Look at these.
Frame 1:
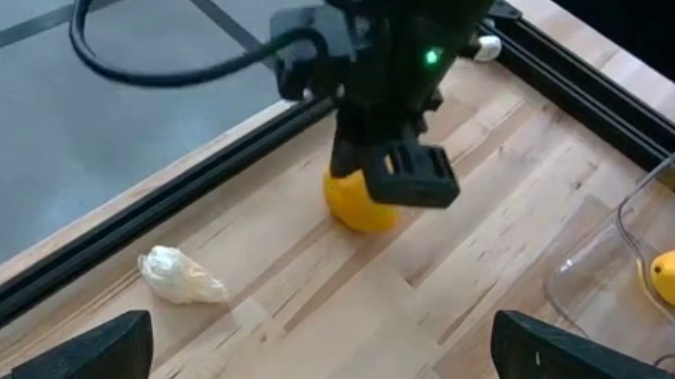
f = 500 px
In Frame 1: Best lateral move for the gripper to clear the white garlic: right.
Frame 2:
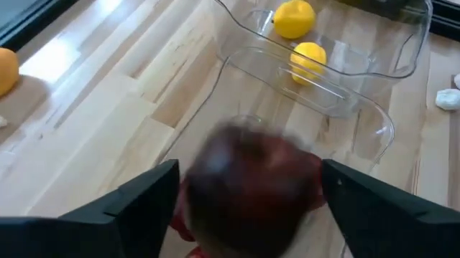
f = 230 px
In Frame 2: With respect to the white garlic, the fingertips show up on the left side of the frame.
